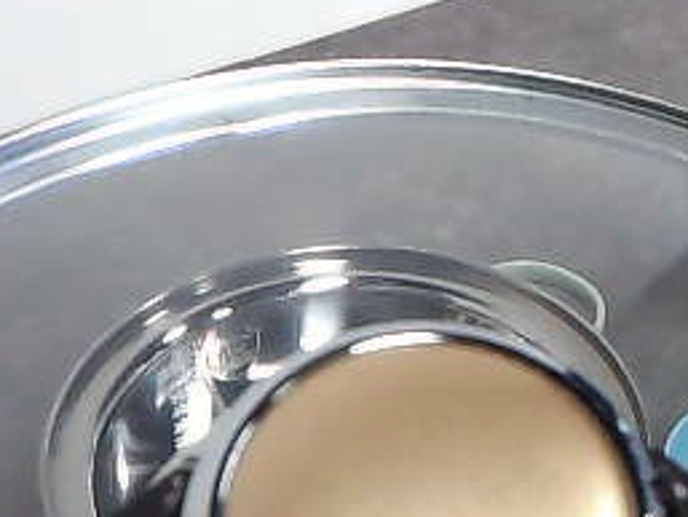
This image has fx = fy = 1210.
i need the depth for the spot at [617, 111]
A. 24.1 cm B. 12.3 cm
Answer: A
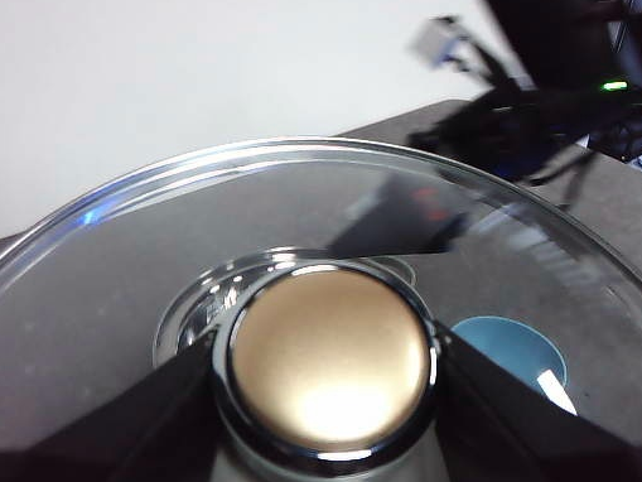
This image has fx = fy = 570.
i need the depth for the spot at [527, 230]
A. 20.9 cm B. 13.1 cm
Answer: A
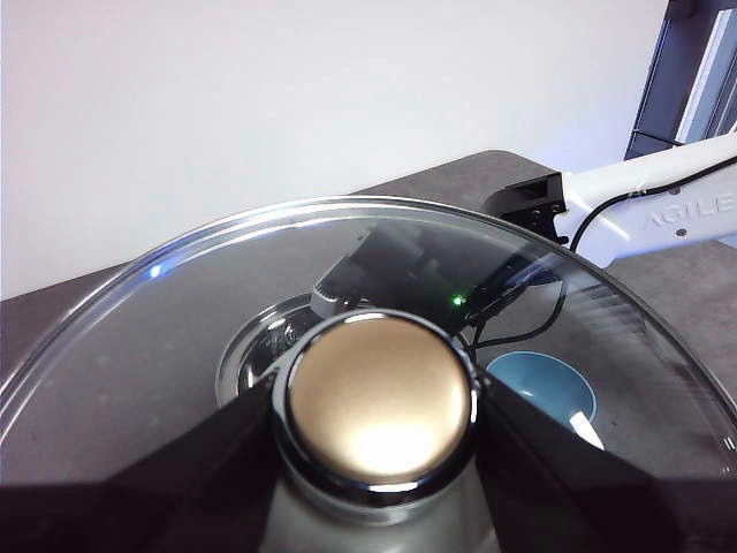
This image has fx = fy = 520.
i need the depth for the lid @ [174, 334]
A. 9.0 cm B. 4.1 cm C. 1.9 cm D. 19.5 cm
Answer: D
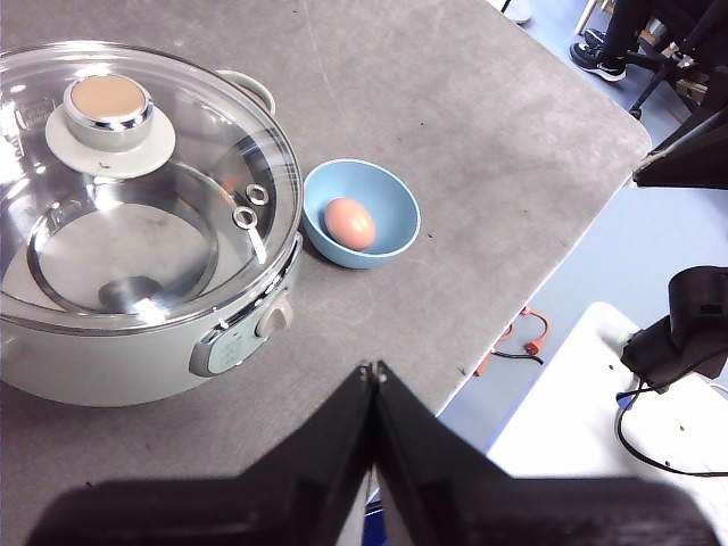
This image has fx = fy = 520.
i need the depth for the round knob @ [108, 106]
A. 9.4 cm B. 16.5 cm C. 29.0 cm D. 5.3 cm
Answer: C
